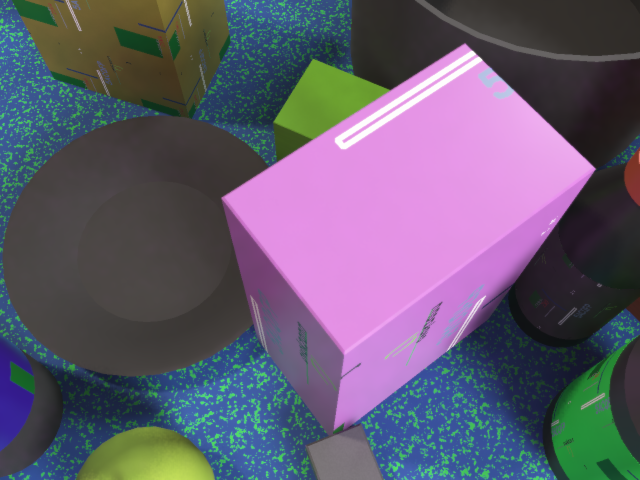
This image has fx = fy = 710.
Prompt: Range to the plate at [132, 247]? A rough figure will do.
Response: approximately 387 mm

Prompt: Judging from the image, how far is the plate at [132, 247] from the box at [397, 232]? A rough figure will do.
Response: approximately 209 mm

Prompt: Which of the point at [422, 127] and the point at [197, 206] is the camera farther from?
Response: the point at [197, 206]

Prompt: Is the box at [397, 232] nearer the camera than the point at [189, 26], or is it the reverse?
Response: the box at [397, 232]

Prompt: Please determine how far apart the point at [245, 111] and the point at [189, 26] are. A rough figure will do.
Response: approximately 66 mm

